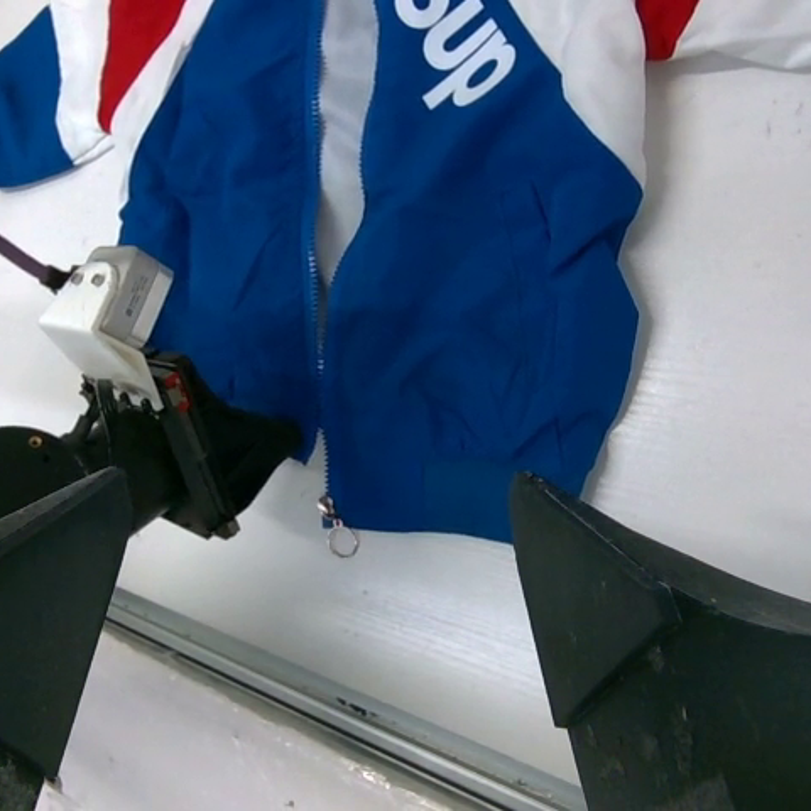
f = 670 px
[request] How should I move, left or right, to get my gripper in line with the jacket @ [480, 304]?
[reply] right
[request] Give the pixel coordinates of the metal rail.
[reply] [345, 702]
